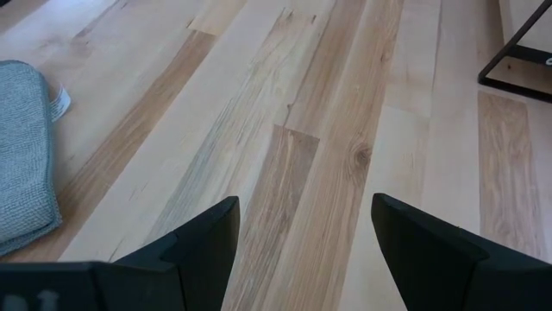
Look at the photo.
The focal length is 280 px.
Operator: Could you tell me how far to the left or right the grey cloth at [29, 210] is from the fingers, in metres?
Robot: Left: 0.164 metres
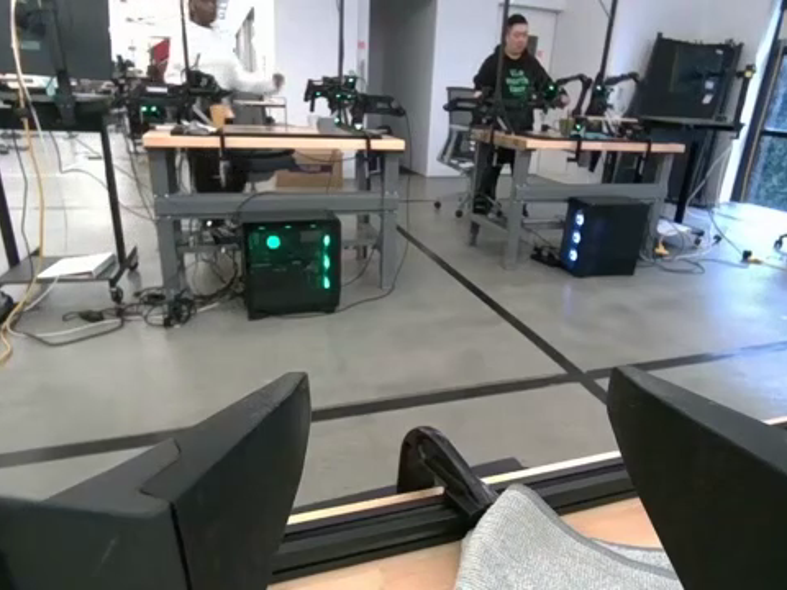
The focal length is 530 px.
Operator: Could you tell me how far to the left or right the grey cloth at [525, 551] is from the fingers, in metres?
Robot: Right: 0.051 metres
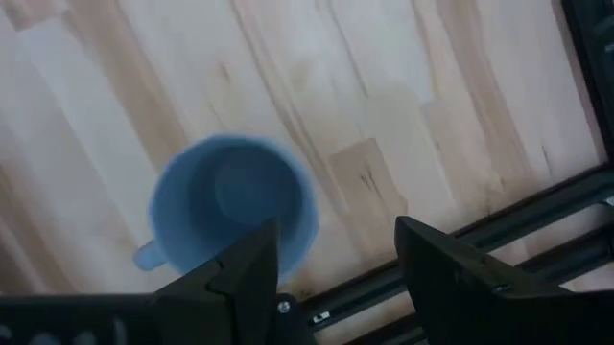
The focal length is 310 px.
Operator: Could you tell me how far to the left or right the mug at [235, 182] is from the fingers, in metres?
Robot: Left: 0.070 metres
